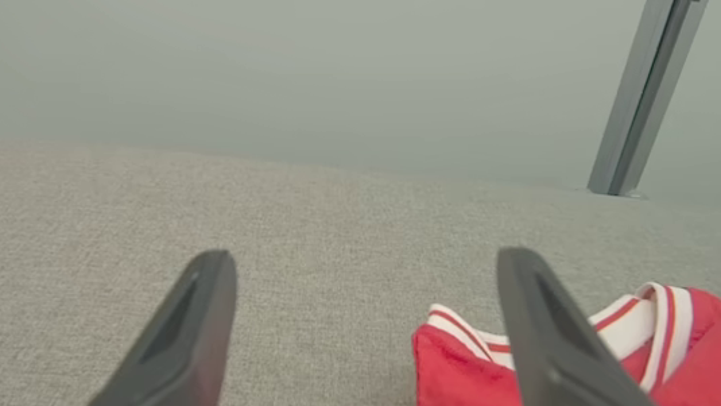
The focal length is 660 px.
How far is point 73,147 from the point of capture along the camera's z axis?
470 mm

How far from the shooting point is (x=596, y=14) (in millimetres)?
699

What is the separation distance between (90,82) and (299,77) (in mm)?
229

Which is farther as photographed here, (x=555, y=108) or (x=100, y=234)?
(x=555, y=108)

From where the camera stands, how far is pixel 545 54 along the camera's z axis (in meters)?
0.720

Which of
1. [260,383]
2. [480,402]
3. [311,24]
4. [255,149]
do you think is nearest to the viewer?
[480,402]

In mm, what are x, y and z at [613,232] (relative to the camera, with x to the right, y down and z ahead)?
(161, 19, 416)

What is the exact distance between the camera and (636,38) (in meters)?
0.714

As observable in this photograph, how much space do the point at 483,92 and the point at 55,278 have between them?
0.537 meters

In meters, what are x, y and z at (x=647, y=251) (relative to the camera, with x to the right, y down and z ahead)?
(0.173, 0.030, 0.394)

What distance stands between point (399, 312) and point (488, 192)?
0.172m

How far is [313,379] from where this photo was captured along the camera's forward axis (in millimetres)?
266

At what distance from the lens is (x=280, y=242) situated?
0.357m

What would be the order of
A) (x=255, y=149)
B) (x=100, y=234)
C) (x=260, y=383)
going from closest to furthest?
(x=260, y=383)
(x=100, y=234)
(x=255, y=149)

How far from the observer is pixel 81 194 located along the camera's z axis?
392mm

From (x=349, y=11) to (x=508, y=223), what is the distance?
1.227ft

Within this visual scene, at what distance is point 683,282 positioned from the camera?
0.362 metres

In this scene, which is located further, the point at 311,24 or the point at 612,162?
the point at 612,162

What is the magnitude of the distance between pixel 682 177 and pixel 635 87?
0.145 metres

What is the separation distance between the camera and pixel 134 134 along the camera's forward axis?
76.1 cm

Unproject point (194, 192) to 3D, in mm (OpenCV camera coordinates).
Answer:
(-101, -6, 410)

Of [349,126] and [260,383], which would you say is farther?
[349,126]

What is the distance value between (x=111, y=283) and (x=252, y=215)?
0.098m
